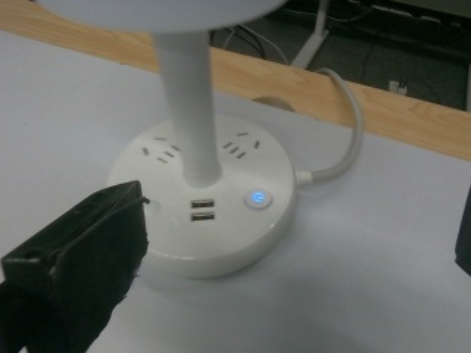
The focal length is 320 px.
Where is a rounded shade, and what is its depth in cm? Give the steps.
Location: (156, 16)
Edge pixels: (62, 16), (261, 16)
Apparent size = 261 - 62 = 199 px
Real size ≈ 5.6 cm
Distance from the camera = focal length · real size / apparent size = 320 · 5.6 / 199 = 9.0 cm
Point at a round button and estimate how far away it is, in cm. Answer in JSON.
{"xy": [258, 199], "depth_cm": 19.0}
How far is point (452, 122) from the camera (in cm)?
32.1
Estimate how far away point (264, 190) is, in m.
0.194
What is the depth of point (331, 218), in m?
0.221
